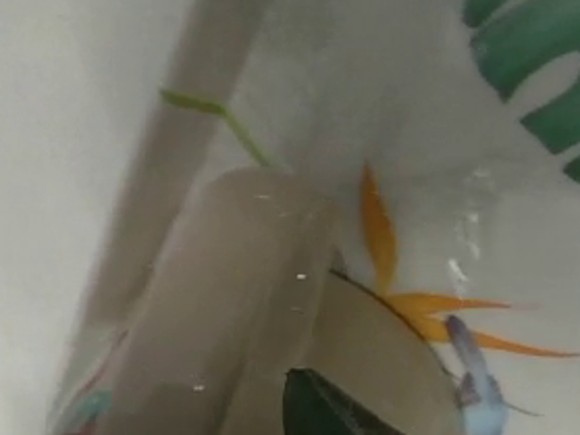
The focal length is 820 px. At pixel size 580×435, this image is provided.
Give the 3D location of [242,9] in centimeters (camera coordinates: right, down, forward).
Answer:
(-0.9, -3.8, 15.5)

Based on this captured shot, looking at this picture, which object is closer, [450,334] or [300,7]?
[300,7]

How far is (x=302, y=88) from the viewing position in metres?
0.16

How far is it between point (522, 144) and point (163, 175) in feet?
0.25

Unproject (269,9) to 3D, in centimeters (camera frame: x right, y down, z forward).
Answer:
(-0.4, -3.8, 15.6)

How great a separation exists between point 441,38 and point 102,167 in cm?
9.0

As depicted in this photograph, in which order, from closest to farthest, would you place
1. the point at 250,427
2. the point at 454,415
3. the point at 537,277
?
1. the point at 250,427
2. the point at 537,277
3. the point at 454,415

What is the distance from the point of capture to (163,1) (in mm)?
166

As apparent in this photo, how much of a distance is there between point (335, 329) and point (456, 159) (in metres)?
0.04

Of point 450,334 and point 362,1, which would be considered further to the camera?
point 450,334

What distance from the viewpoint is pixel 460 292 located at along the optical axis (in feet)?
0.59

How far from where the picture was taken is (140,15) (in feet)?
0.56

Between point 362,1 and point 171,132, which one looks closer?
point 362,1

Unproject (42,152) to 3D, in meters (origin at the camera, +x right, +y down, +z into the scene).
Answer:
(-0.063, -0.017, 0.206)

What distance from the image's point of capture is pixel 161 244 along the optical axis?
203 mm

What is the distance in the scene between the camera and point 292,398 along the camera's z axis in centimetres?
14.1

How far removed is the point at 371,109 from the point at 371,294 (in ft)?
0.15

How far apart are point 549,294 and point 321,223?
47 mm

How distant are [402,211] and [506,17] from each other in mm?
44

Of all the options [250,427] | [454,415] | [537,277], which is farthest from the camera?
[454,415]

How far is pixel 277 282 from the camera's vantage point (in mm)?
151

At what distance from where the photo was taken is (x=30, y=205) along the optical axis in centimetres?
21.9

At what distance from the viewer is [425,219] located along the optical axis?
6.75 inches
